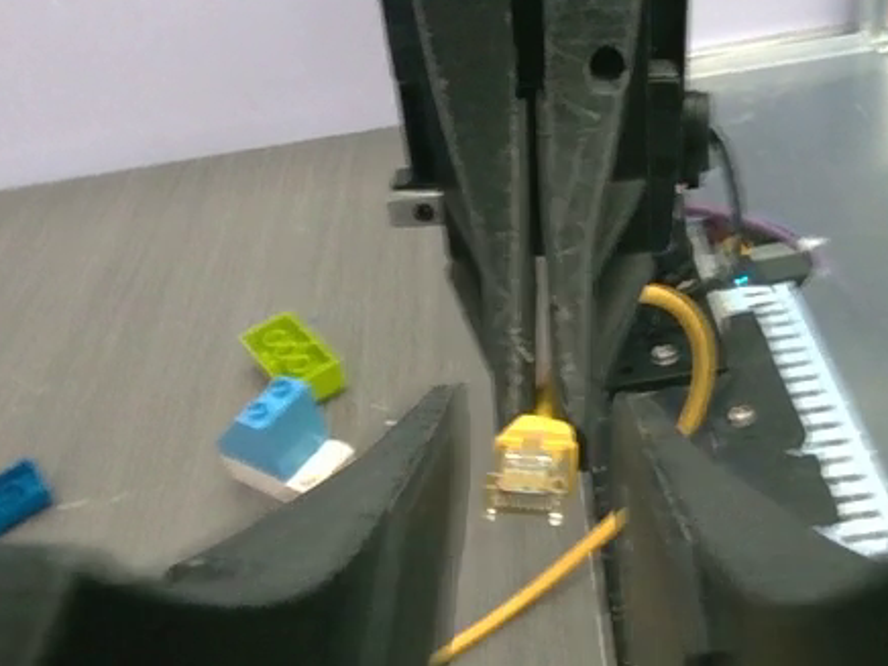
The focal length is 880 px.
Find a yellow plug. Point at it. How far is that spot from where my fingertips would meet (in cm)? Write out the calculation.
Where the fingertips would meet: at (536, 407), depth ≈ 14.9 cm
Yellow plug: at (530, 479), depth ≈ 14.8 cm
Forward = object depth − fingertip depth = 14.8 − 14.9 = -0.1 cm
Right of the fingertips ≈ -0.1 cm
Down from the fingertips ≈ 1.2 cm
Distance = √(forward² + right² + down²) = √((-0.1)² + (-0.1)² + 1.2²) = 1.2 cm
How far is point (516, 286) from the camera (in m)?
0.17
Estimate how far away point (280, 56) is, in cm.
73.3
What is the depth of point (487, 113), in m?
0.18
